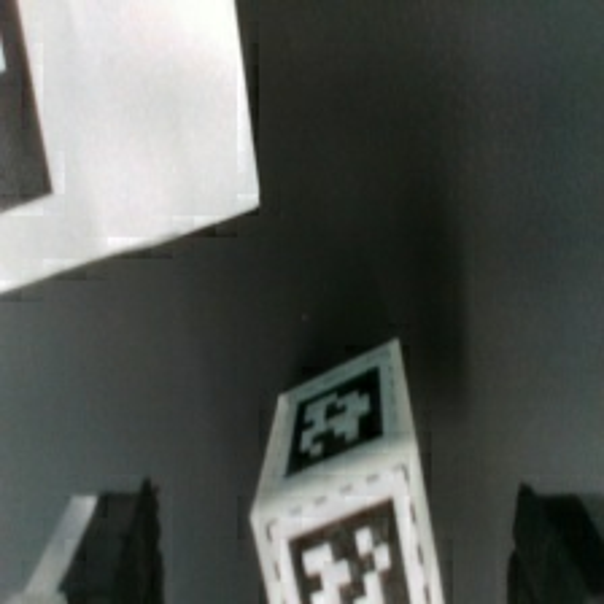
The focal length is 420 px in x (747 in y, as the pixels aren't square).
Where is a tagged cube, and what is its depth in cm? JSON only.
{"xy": [341, 513], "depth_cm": 7.7}
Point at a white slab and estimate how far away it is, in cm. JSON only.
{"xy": [144, 103], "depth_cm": 10.0}
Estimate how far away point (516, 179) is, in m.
0.095
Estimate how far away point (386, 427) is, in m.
0.080
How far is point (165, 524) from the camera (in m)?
0.117
